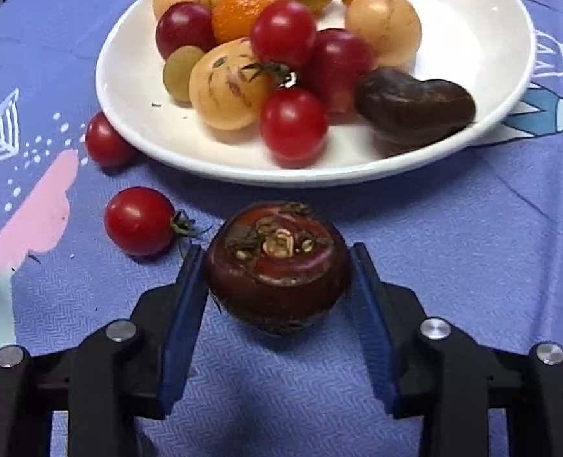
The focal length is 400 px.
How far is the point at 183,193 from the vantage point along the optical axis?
0.604ft

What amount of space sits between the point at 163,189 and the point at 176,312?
0.109 meters

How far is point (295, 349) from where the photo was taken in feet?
0.461

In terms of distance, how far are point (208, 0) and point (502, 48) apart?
182 millimetres

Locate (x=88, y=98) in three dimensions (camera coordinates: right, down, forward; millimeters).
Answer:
(-133, -84, 237)

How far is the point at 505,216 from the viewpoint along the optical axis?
147 millimetres

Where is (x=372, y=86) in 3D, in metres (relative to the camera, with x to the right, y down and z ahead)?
(0.036, -0.055, 0.145)

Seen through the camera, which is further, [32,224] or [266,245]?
[32,224]

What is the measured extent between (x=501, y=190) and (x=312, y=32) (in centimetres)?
10.6

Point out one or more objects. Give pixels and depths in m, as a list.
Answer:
- dark brown chestnut-shaped fruit (279, 263): 0.107 m

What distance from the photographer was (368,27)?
0.169 meters

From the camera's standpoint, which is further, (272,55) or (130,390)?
(272,55)

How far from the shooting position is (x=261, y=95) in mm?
162

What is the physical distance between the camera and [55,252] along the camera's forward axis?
0.180 metres

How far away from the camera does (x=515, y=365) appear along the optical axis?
2.93 inches

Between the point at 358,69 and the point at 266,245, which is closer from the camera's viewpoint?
the point at 266,245

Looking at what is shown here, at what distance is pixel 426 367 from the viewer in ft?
0.249

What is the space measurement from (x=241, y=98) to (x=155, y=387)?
0.125 meters
